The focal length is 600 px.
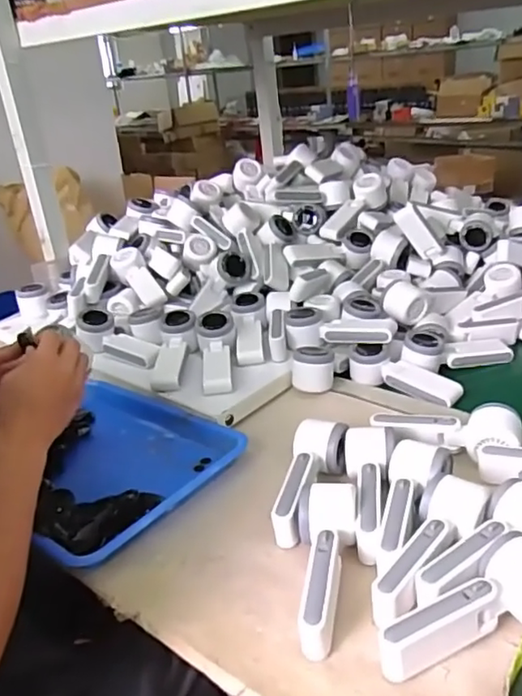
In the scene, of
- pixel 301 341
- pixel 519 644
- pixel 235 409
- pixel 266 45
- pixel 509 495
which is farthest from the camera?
pixel 266 45

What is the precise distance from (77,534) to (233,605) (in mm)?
188

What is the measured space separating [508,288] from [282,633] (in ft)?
2.233

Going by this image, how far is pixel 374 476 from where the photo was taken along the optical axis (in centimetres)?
60.4

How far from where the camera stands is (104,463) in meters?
0.791

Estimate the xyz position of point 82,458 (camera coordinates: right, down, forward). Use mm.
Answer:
(-236, 147, 805)

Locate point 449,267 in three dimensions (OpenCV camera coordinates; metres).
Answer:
(0.329, -0.141, 1.029)

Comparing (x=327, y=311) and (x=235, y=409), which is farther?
(x=327, y=311)

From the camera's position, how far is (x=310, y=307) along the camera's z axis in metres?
0.923

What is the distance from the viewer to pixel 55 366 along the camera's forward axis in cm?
62.1

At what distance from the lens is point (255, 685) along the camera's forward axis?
18.34 inches

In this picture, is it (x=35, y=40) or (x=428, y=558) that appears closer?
(x=428, y=558)

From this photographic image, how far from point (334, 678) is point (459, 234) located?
33.03 inches

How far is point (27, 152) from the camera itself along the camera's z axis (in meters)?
1.152

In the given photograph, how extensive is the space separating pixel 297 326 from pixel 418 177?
0.605m

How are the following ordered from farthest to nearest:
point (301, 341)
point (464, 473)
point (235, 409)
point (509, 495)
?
point (301, 341) → point (235, 409) → point (464, 473) → point (509, 495)

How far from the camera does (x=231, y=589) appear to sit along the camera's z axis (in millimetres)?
558

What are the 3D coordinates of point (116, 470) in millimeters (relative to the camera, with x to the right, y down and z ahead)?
(-184, 156, 775)

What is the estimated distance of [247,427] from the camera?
0.783m

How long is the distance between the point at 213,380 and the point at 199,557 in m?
0.272

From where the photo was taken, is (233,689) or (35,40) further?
(35,40)

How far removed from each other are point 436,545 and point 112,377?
22.35 inches

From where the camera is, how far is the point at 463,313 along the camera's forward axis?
0.942 m
